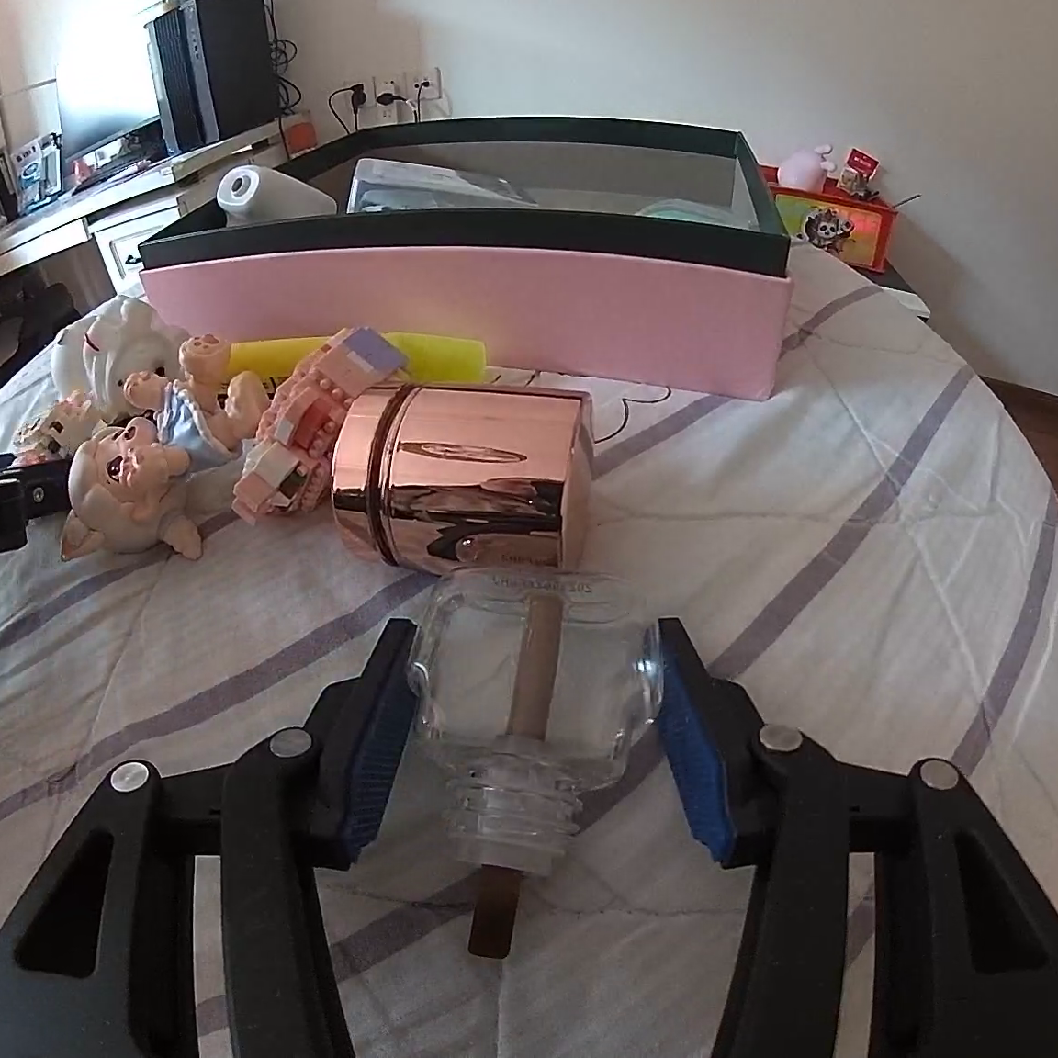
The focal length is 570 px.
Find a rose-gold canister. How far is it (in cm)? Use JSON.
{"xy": [445, 479], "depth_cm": 11.2}
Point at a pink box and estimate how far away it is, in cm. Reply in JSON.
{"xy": [685, 326], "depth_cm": 17.4}
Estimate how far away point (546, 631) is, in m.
0.11
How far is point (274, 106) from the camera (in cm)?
106.9
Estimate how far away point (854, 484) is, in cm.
15.0
